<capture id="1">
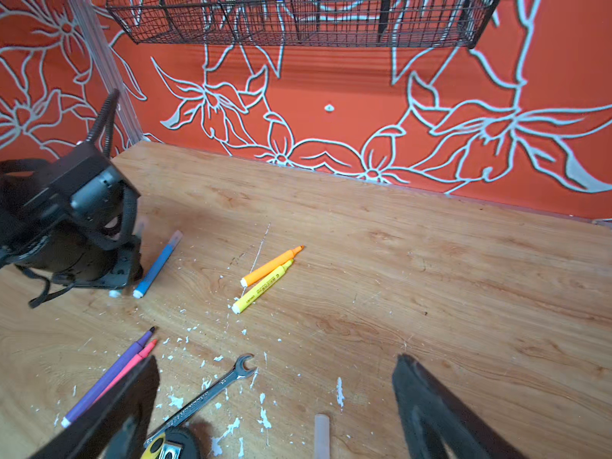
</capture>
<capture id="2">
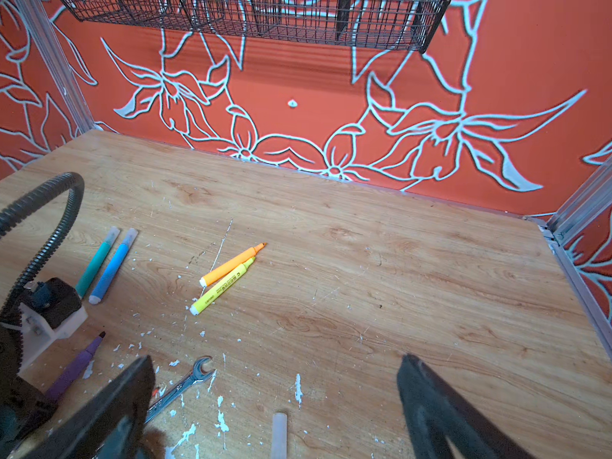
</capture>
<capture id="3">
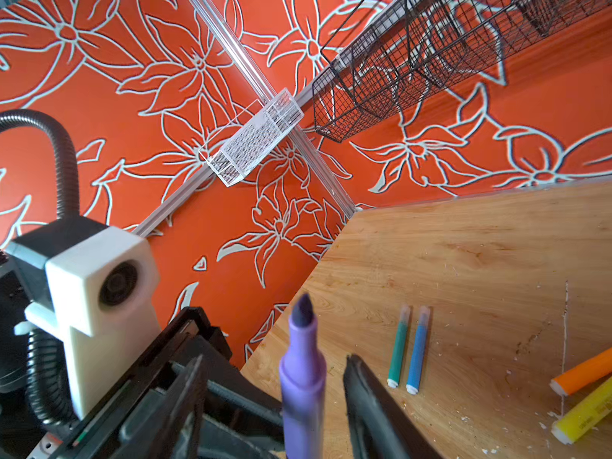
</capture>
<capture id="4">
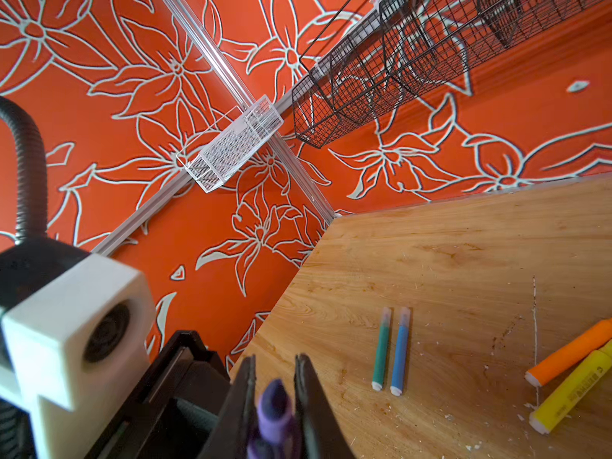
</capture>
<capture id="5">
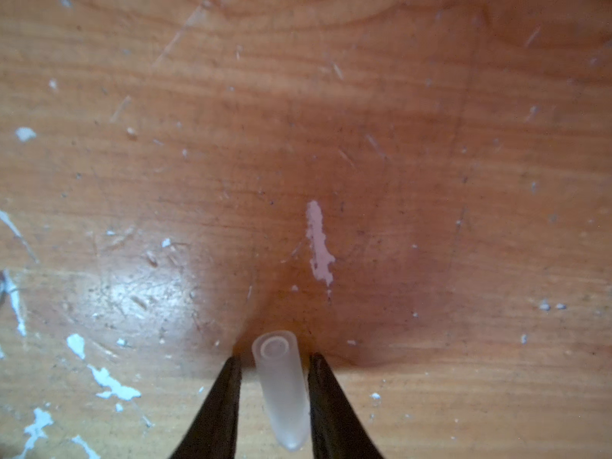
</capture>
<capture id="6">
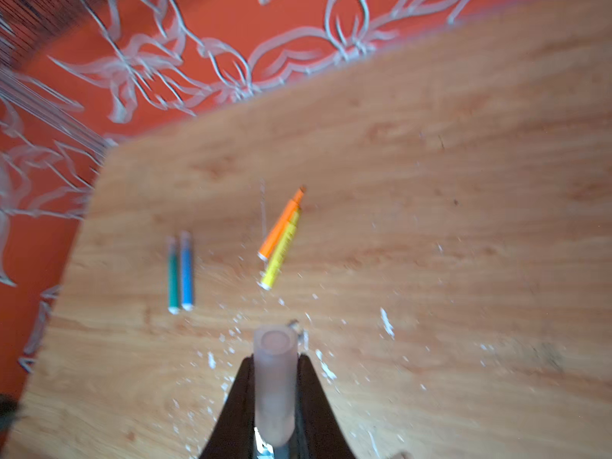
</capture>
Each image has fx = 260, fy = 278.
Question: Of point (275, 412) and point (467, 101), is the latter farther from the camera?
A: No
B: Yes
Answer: B

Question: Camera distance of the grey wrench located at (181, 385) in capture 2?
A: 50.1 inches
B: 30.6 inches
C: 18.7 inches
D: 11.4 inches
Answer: D

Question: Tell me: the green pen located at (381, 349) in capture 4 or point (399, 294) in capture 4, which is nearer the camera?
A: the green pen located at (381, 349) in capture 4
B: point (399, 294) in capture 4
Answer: A

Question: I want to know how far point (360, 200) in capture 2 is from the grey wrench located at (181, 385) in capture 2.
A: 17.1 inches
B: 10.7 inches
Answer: A

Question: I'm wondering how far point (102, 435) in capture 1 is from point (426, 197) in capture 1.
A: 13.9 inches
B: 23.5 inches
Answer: B

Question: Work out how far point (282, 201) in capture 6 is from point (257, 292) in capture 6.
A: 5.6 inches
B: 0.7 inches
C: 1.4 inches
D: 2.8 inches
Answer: A

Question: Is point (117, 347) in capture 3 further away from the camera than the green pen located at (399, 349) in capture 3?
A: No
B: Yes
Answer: A

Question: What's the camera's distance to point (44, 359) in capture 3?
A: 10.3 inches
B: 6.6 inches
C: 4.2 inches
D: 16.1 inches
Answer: C

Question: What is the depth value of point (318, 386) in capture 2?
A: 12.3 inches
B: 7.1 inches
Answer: A

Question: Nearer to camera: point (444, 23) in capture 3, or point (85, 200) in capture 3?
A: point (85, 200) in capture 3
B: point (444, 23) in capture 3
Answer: B

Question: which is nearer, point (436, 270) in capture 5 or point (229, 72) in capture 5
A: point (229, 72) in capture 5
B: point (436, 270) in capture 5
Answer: A

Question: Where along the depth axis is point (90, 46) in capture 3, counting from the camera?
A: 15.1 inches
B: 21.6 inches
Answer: B

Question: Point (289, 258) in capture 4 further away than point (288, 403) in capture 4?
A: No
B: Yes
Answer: B

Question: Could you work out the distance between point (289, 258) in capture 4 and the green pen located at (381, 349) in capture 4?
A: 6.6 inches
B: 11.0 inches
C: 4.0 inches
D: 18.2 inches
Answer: D

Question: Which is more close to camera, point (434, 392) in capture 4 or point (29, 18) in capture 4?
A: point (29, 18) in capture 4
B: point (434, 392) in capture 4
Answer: B

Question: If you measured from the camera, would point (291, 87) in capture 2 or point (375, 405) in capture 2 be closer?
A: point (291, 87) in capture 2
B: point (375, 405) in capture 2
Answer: B

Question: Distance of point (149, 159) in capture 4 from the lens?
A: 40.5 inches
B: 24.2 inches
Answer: B

